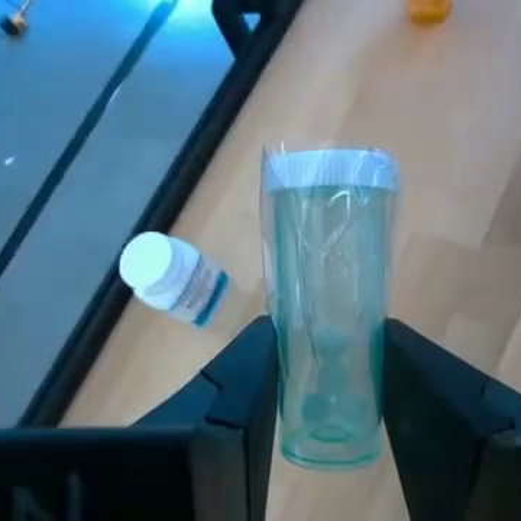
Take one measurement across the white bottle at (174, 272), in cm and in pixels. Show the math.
Real size ≈ 4.8 cm
Opposite edges: (156, 309), (189, 244)
Size in the image = √((189 - 156)² + (309 - 244)²) = 73 px
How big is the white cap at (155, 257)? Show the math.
Real size ≈ 3.8 cm
Opposite edges: (128, 285), (171, 242)
Size in the image = √((171 - 128)² + (285 - 242)²) = 61 px
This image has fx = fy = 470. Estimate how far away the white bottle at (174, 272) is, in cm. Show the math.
Depth = focal length · real size / size in the image = 470 · 4.8 / 73 = 30.9 cm
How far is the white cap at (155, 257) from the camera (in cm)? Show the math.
Depth = focal length · real size / size in the image = 470 · 3.8 / 61 = 29.3 cm
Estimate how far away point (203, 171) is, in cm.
41.6
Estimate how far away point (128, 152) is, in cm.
166.8
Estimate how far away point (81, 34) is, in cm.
199.1
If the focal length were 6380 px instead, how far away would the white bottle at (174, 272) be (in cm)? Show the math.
Depth = focal length · real size / size in the image = 6380 · 4.8 / 73 = 419.5 cm
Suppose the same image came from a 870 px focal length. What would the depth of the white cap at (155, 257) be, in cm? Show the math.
Depth = focal length · real size / size in the image = 870 · 3.8 / 61 = 54.2 cm
